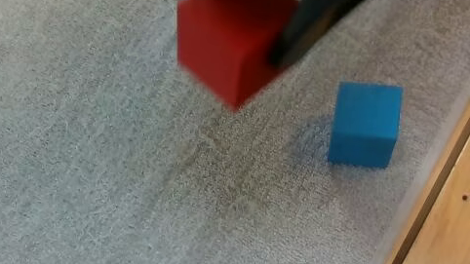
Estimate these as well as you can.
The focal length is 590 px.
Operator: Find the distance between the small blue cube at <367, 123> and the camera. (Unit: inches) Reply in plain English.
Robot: The small blue cube at <367, 123> is at a depth of 14.9 in.
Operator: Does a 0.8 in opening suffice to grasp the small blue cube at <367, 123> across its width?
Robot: No.
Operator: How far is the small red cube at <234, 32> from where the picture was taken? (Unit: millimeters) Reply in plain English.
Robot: The distance between the lens and the small red cube at <234, 32> is 237 mm.
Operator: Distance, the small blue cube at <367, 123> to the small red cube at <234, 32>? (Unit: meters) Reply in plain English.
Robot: The small blue cube at <367, 123> and the small red cube at <234, 32> are 0.174 m apart.
